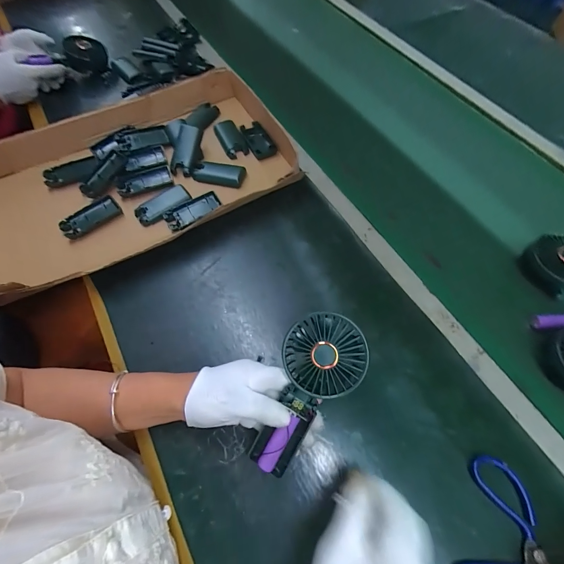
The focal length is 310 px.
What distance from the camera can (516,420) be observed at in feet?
1.228

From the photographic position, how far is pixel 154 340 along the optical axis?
0.429m

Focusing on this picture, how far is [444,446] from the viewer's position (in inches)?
14.27

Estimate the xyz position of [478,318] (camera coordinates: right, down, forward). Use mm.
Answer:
(299, 56, 471)

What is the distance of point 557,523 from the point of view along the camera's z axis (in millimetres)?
323

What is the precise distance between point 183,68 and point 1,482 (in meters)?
0.789

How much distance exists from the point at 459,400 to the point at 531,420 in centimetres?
8.8

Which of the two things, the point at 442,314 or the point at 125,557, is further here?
the point at 442,314

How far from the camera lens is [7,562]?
17.3 centimetres

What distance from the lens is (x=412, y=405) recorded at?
1.264 ft

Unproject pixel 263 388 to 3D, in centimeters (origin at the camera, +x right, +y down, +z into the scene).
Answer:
(-2.1, 11.7, 34.0)

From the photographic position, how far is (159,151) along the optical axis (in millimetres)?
575

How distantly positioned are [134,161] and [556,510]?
0.766 metres

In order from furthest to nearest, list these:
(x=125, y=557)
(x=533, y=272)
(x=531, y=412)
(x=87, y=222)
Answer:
(x=87, y=222) > (x=533, y=272) > (x=531, y=412) > (x=125, y=557)

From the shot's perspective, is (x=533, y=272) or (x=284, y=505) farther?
(x=533, y=272)

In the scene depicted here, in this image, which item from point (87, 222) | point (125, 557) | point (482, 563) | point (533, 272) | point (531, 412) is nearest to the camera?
point (125, 557)

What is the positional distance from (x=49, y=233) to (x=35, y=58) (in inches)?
15.21

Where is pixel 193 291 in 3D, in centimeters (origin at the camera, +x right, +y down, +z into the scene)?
(-13.0, 1.4, 45.9)

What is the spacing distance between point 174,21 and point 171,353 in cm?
86.4

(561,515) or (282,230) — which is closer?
(561,515)

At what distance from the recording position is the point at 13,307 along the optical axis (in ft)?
1.908

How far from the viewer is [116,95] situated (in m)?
0.698

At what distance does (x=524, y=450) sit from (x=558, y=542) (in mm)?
83
